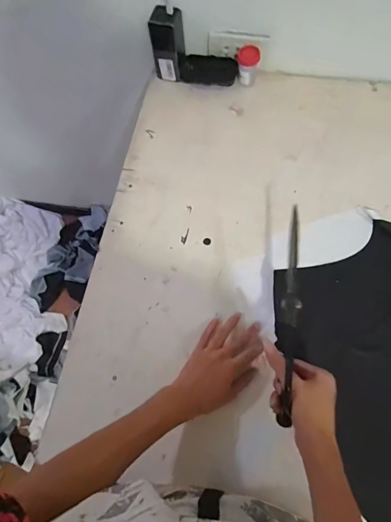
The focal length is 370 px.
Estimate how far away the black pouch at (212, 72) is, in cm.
78.9
